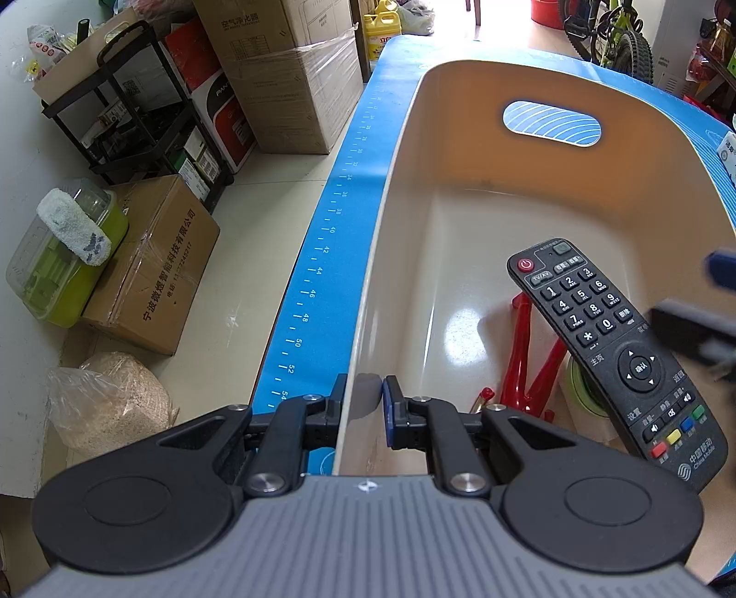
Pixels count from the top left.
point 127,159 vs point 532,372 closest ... Point 532,372.
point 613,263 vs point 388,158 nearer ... Point 613,263.
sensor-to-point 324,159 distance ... 37 inches.
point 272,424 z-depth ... 3 inches.
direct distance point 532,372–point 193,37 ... 38 inches.
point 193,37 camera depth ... 23 inches.
